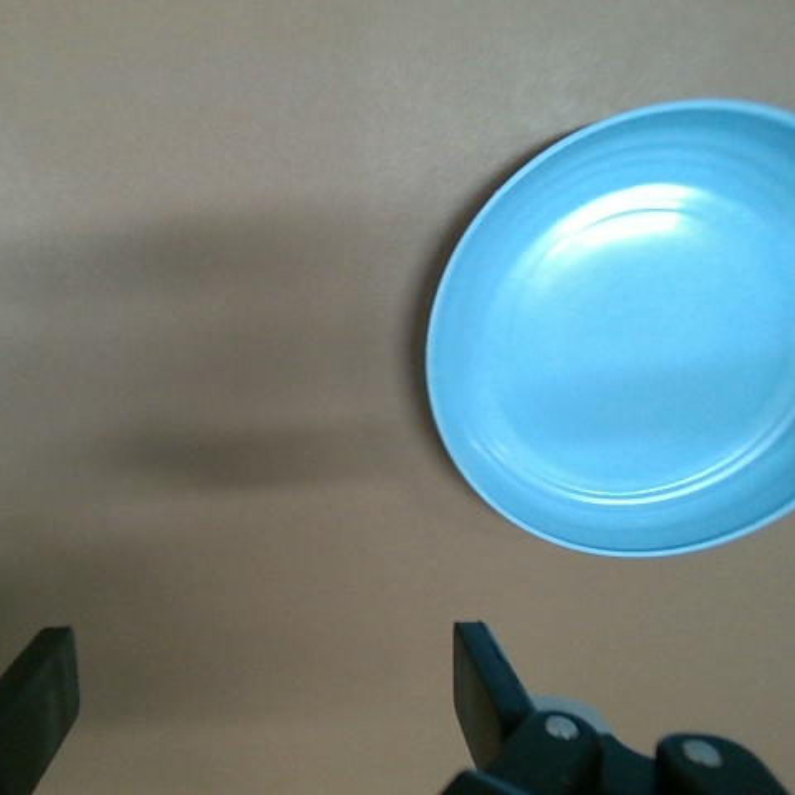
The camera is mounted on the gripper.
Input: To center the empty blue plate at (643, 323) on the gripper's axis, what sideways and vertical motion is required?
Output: right: 16.4 cm and up: 7.9 cm
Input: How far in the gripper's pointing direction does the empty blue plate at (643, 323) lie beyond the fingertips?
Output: about 13.3 cm
